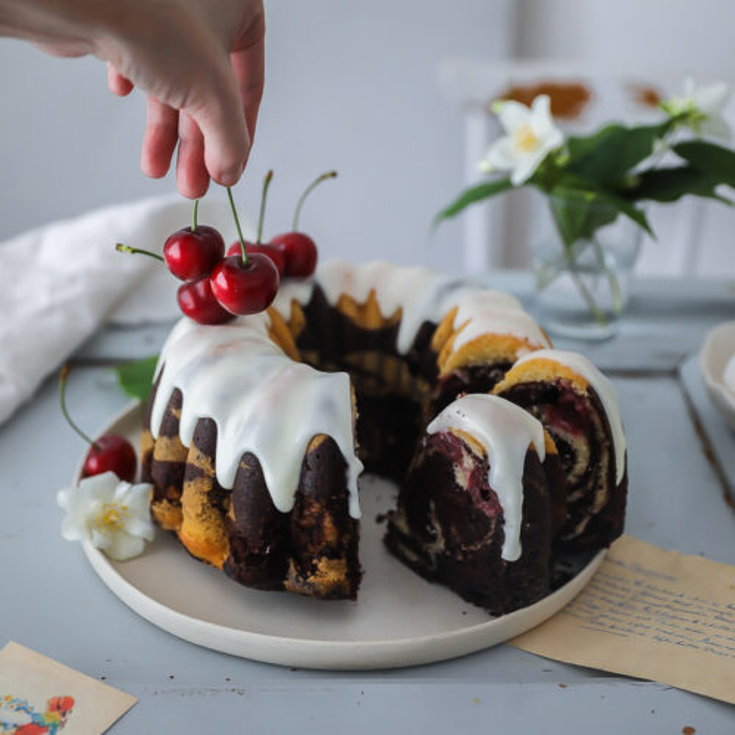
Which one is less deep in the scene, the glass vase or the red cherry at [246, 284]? red cherry
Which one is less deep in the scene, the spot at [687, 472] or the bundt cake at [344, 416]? bundt cake at [344, 416]
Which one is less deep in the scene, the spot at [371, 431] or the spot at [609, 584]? spot at [609, 584]
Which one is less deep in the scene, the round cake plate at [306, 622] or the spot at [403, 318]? round cake plate at [306, 622]
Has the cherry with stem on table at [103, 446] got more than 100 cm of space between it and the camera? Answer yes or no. No.
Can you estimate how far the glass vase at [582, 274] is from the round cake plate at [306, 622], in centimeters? 36.4
